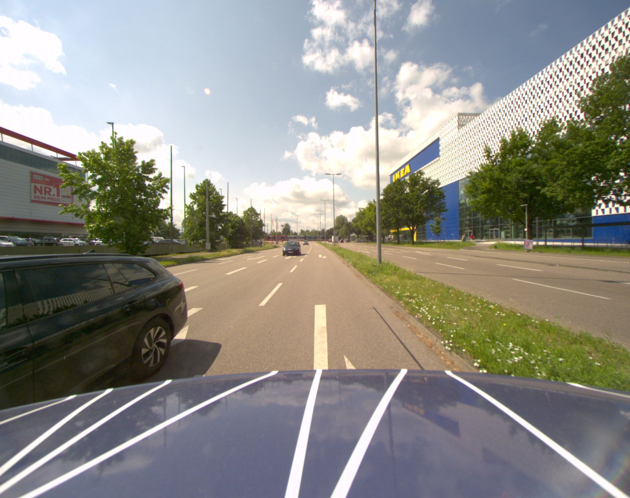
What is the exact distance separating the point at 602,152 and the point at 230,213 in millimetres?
39547

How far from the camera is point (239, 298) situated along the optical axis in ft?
24.3

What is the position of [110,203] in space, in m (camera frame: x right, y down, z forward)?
(-15.67, -3.49, 19.45)

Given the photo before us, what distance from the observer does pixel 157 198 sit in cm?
1950

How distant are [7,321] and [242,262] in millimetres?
18541

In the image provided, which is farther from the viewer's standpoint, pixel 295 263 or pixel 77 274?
pixel 295 263

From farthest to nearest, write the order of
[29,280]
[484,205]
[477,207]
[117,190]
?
[477,207], [484,205], [117,190], [29,280]

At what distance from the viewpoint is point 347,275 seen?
11.1 metres

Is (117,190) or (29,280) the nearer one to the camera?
(29,280)

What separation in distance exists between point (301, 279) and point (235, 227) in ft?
136

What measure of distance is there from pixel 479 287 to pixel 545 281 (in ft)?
12.1

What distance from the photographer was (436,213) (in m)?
52.9

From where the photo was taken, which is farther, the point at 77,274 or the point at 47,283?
the point at 77,274

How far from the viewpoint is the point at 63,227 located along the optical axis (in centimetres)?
7502

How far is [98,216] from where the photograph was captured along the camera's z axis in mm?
20441

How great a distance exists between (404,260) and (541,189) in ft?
59.3

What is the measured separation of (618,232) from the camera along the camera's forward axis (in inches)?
1201

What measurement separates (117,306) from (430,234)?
3285 inches

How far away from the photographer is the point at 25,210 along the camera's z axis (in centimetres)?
6511

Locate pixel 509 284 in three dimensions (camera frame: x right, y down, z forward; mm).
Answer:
(6877, 1251, 8779)

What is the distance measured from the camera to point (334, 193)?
40.6 metres

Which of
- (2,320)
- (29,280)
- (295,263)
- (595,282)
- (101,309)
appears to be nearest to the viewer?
(2,320)

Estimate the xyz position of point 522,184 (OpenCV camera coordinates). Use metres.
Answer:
(21.55, -6.68, 25.51)
